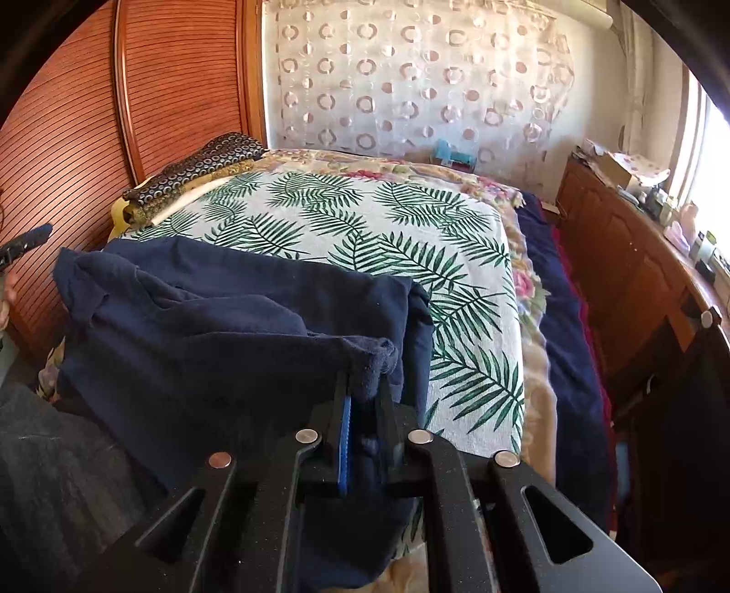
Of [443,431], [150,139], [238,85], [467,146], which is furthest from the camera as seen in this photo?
[467,146]

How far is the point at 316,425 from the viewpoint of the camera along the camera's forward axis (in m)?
0.08

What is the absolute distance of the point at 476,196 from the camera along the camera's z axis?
111.0cm

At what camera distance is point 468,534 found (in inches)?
1.62

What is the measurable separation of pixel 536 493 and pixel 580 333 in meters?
0.74

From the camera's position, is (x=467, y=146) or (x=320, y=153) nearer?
(x=320, y=153)

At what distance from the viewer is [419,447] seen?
0.07 m

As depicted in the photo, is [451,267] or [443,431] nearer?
[443,431]

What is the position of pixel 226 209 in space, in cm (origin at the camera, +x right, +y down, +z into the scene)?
(-23.7, -18.3, 43.7)

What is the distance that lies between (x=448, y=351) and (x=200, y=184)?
525 mm

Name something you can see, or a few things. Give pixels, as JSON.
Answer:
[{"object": "grey garment", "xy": [55, 470]}]

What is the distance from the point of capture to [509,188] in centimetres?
121.4

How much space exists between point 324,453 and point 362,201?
1.458ft

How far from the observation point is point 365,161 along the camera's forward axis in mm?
1296

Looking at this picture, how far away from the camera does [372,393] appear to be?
105 mm

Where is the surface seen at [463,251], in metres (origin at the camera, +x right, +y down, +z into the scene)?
(0.140, -0.086, 0.368)

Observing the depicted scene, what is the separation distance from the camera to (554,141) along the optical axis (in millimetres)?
1384

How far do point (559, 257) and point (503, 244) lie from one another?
68.4 centimetres
